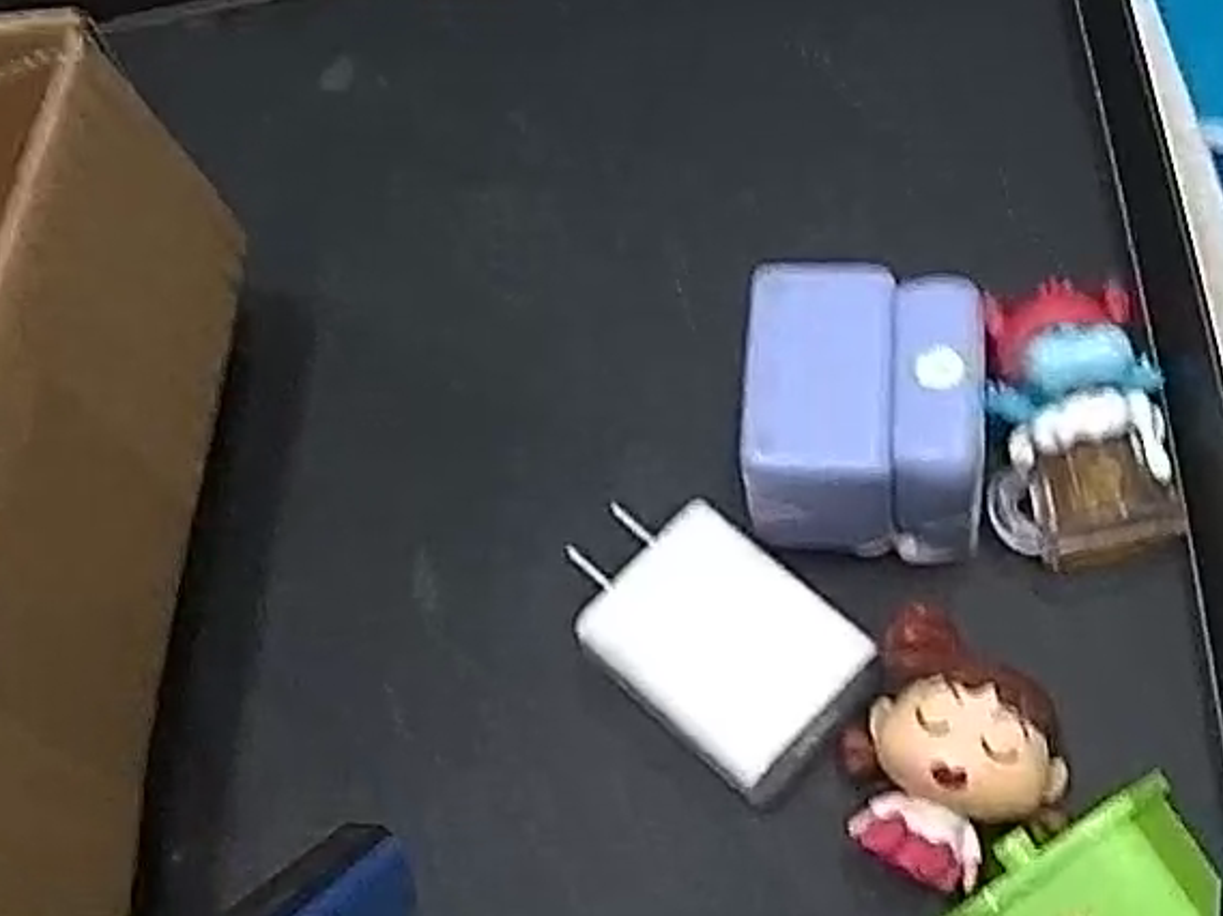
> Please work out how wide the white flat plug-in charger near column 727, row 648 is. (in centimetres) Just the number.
5.1
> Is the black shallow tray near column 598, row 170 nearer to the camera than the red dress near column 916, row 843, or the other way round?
red dress
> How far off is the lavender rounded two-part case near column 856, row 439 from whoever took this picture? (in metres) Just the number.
0.294
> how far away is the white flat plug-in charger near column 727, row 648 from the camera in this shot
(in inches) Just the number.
11.9
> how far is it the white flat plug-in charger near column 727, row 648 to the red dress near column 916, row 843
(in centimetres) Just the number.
5.2
